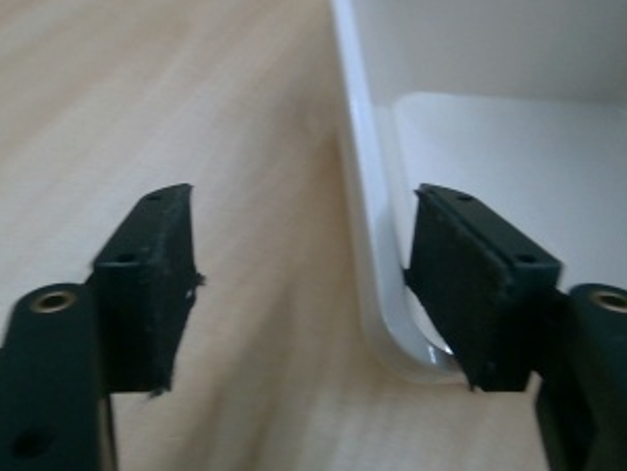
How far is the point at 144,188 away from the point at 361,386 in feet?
0.334

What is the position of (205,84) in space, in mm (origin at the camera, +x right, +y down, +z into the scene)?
(-47, -65, 190)

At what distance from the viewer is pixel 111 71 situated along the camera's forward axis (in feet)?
0.600

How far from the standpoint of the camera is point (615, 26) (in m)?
0.198

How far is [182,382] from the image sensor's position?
0.437 ft

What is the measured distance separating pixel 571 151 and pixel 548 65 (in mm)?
40

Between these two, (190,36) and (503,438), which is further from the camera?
(190,36)

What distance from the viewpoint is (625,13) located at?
19.5 cm

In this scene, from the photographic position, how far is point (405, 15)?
0.183m

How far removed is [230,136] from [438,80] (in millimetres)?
100

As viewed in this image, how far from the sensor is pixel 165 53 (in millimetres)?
194

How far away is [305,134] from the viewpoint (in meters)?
0.188

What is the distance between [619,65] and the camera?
213 millimetres

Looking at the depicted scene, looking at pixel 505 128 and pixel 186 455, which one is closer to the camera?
pixel 186 455

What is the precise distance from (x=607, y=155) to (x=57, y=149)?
0.232 metres

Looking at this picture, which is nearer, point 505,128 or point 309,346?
point 309,346

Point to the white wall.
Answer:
[359,180]

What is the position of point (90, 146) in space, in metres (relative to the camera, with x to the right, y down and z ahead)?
(-0.085, -0.034, 0.164)
